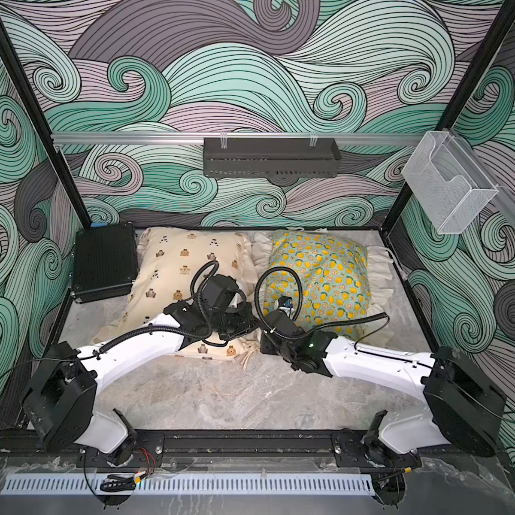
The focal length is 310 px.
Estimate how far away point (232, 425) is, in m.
0.791
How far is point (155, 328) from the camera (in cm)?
53.2
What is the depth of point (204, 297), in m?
0.636
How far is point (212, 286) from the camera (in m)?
0.631
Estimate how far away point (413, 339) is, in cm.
94.6
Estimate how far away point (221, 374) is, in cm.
87.2
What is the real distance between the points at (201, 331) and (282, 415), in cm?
38.9
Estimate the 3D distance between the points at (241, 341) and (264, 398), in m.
0.157
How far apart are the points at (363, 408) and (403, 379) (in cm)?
41.2
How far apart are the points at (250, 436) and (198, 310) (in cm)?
39.2
